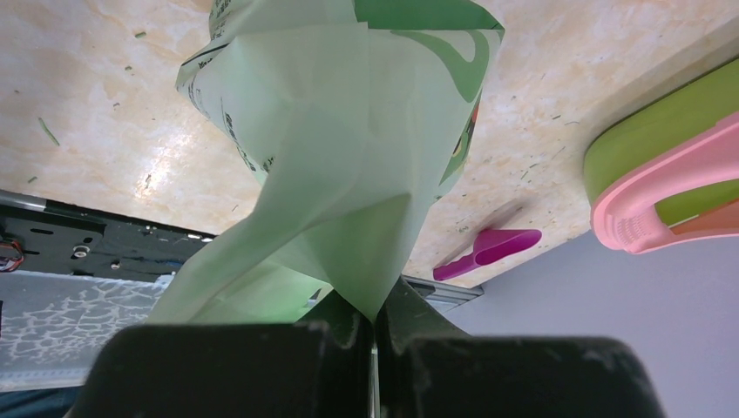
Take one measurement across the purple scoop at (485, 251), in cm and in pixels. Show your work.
Actual size ≈ 5.5 cm
Opposite edges: (478, 233), (490, 263)
Size in pixels = √((490 − 478)² + (263 − 233)²) = 32 px
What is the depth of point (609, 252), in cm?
79.4
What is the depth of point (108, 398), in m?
0.030
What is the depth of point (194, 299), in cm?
9.6
